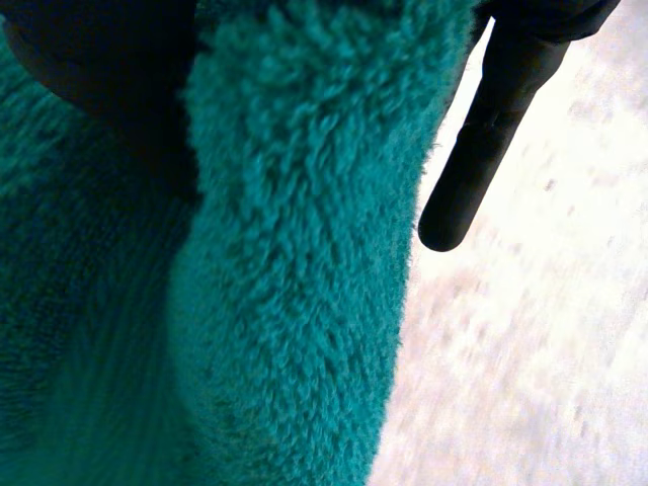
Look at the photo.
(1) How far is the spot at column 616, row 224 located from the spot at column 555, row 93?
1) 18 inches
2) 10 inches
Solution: 2
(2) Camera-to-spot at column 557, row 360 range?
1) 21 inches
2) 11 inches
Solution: 1
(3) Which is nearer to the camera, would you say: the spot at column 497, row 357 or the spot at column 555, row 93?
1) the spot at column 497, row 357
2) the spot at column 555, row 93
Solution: 1
